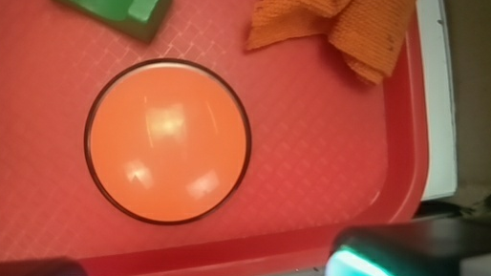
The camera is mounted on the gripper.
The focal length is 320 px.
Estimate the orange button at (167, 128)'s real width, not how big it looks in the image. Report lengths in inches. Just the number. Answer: 2.9
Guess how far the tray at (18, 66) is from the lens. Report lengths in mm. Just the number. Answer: 160
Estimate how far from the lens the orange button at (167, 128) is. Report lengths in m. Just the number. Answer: 0.141
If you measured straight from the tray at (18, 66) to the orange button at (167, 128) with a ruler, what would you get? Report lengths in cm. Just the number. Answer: 9.2
